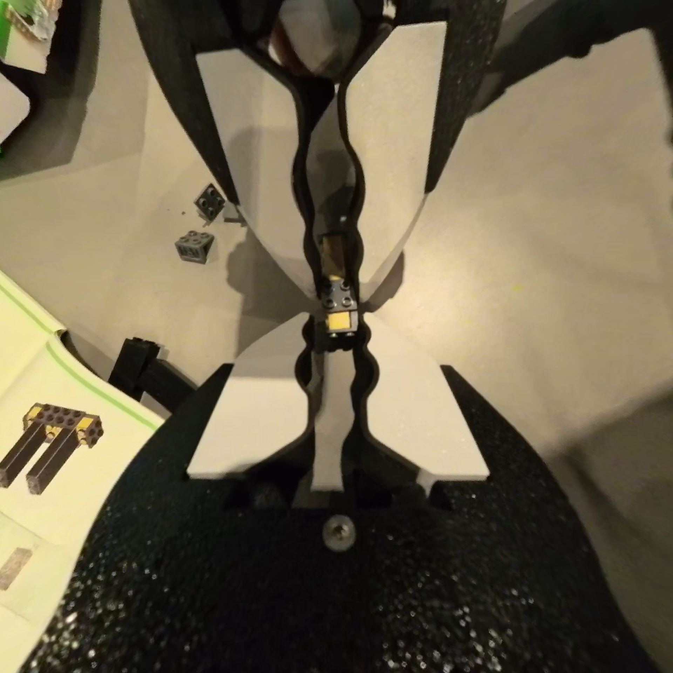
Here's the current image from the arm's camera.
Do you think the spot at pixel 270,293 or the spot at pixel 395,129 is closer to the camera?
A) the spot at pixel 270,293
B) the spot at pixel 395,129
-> B
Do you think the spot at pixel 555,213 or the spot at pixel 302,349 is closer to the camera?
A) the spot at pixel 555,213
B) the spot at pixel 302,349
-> B
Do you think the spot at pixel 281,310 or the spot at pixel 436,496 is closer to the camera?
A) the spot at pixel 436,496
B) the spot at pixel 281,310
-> A
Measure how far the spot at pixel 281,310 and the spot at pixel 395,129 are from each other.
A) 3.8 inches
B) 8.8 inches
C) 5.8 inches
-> A
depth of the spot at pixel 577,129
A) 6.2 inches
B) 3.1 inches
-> A
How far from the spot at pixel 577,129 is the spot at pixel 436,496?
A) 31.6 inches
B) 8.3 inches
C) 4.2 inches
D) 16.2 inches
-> B
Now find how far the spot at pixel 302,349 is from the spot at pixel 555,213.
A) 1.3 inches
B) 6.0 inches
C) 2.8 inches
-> B
